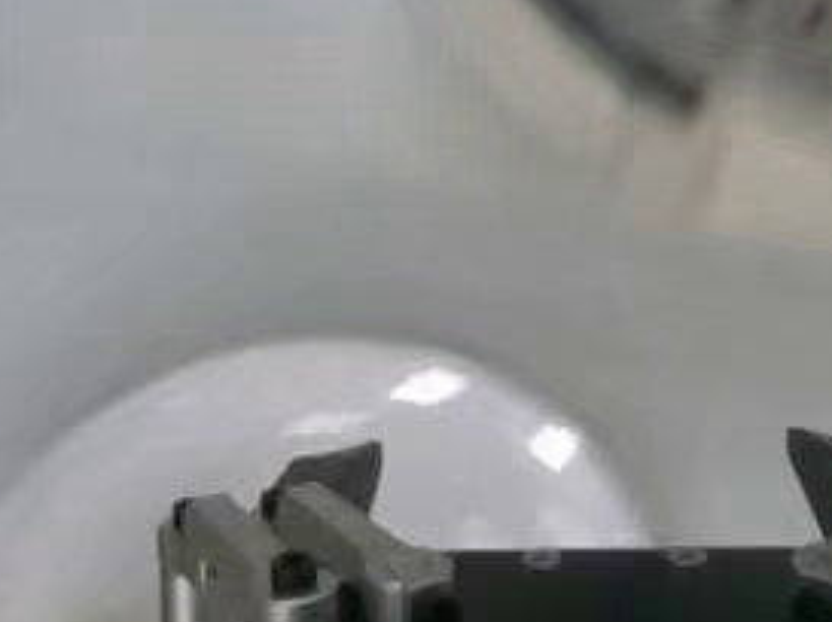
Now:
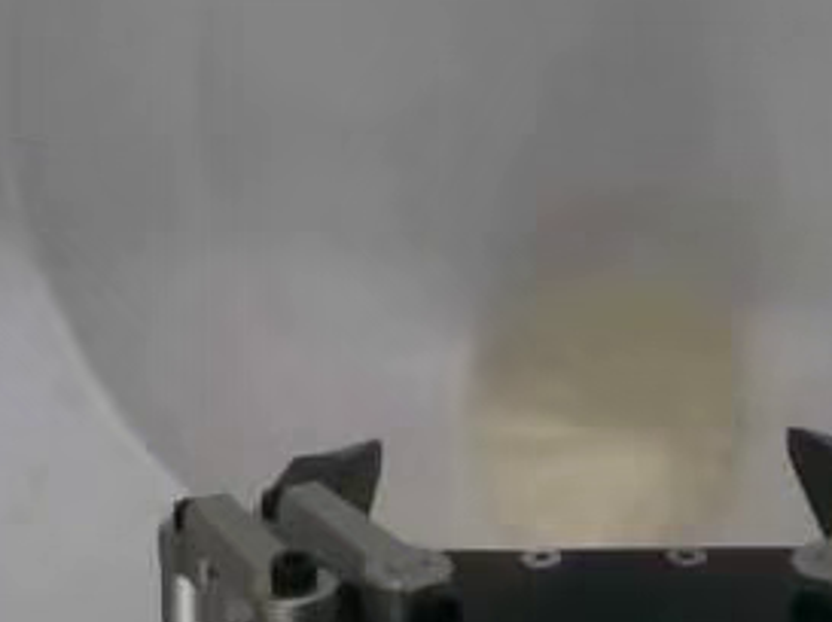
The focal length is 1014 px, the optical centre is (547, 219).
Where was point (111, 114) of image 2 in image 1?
out of view
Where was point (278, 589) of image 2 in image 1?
on the gripper
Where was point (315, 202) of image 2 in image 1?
out of view
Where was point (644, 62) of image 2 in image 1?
out of view
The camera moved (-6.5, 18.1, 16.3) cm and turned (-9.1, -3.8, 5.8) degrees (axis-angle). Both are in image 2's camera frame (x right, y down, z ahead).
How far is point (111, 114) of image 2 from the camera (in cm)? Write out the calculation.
Match in image 1: out of view, so can't triangulate
Depth by eye ≈ 26.8 cm
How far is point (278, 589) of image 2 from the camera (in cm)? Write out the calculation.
Match in image 1: it moves with the camera, so can't triangulate
Depth by eye ≈ 14.6 cm
